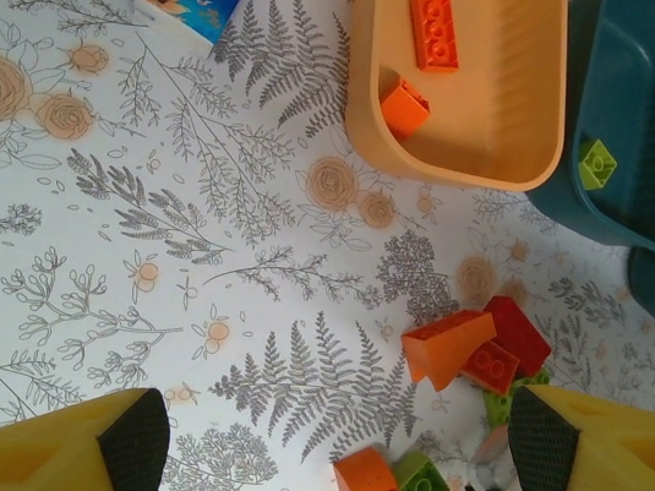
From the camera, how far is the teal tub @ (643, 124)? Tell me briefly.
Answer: From where the picture was taken, the teal tub @ (643, 124) is about 477 mm away.
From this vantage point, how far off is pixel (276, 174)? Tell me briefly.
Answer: The distance between the lens and pixel (276, 174) is 330 mm.
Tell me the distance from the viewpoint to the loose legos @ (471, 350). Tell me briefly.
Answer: The camera is separated from the loose legos @ (471, 350) by 349 mm.
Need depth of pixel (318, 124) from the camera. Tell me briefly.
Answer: From the viewpoint of this photo, pixel (318, 124) is 344 mm away.
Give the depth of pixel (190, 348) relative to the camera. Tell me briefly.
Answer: From where the picture was taken, pixel (190, 348) is about 302 mm away.
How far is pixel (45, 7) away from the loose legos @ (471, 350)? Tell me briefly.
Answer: Pixel (45, 7) and the loose legos @ (471, 350) are 357 mm apart.
